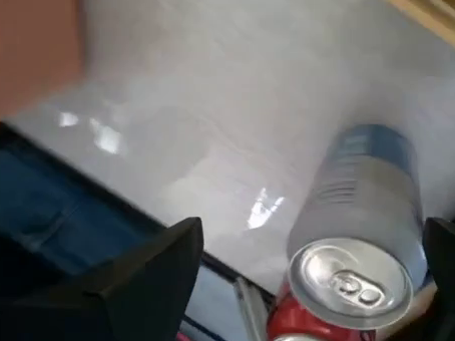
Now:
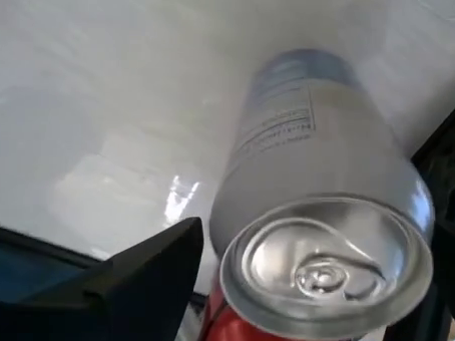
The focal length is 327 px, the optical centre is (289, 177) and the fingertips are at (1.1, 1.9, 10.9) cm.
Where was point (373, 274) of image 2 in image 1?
[378, 290]
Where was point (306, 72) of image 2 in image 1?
[368, 149]
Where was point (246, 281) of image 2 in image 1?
[302, 277]
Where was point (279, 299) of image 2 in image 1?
[320, 293]
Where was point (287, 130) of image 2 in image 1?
[338, 195]
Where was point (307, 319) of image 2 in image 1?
[336, 311]
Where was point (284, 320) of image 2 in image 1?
[322, 308]
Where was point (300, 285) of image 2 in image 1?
[332, 286]
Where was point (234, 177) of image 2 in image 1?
[305, 213]
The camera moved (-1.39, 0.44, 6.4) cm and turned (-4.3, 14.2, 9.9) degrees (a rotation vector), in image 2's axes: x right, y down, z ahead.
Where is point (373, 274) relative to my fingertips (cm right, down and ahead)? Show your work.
In image 1: (378, 290)
Lens distortion: small
Corrected for the turn = (378, 290) rotated by (4.3, -14.2, -9.9) degrees = (309, 250)
Disparity in x = 309 - 373 = -64 px
Pixels from centre = 309 - 289 = 20 px
Depth = (focal length * move right - pixels from centre * move ahead) / disparity = (327 * (-1.39) - 20 * 6.4) / (-64) = (-454.53 - 128) / (-64) = -582.53 / (-64) = 9.1 cm
Right of the camera = (x - centre x) * depth / focal length = (373 - 289) * 9.1 / 327 = 2.3 cm
Down from the camera = (y - centre y) * depth / focal length = (274 - 177) * 9.1 / 327 = 2.7 cm
Offset = (right, down, depth) - fingertips = (2.3, 2.7, 9.1) - (1.1, 1.9, 10.9) = (1.2, 0.8, -1.8) cm
Would closing now pinch that exact spot? yes
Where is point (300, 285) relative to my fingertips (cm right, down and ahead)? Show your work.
In image 1: (332, 286)
Lens distortion: small
Corrected for the turn = (332, 286) rotated by (4.3, -14.2, -9.9) degrees = (266, 257)
Disparity in x = 266 - 300 = -34 px
Pixels from centre = 266 - 289 = -23 px
Depth = (focal length * move right - pixels from centre * move ahead) / disparity = (327 * (-1.39) - (-23) * 6.4) / (-34) = (-454.53 - (-147.2)) / (-34) = -307.33 / (-34) = 9.0 cm
Right of the camera = (x - centre x) * depth / focal length = (300 - 289) * 9.0 / 327 = 0.3 cm
Down from the camera = (y - centre y) * depth / focal length = (285 - 177) * 9.0 / 327 = 3.0 cm
Offset = (right, down, depth) - fingertips = (0.3, 3.0, 9.0) - (1.1, 1.9, 10.9) = (-0.8, 1.1, -1.9) cm
Would closing now pinch that exact spot? yes
